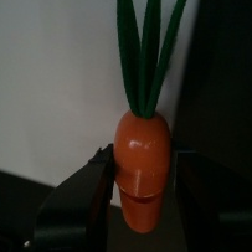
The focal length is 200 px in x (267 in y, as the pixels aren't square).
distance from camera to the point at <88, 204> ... 3.0 in
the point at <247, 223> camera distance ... 2.7 in
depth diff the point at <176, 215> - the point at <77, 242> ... 4.8 in
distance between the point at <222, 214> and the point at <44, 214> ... 2.6 in
